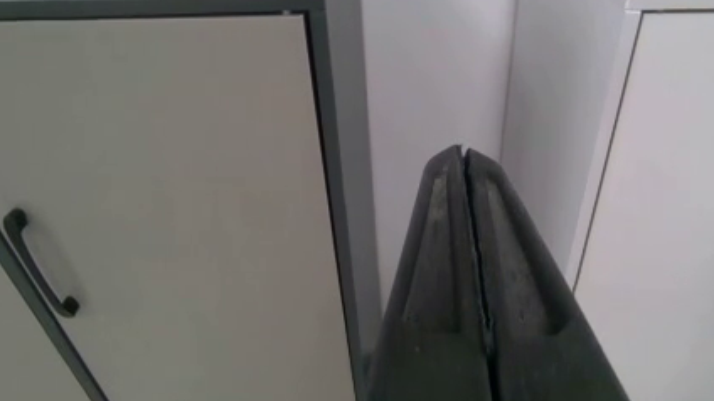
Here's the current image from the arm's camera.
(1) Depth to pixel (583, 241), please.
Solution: Roughly 39.8 centimetres.
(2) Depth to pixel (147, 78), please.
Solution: Roughly 34.0 centimetres.
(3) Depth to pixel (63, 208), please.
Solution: Roughly 41.3 centimetres.
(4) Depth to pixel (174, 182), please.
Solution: Roughly 38.9 centimetres.
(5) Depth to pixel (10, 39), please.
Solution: Roughly 33.5 centimetres.
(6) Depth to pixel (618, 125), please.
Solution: Roughly 33.3 centimetres.
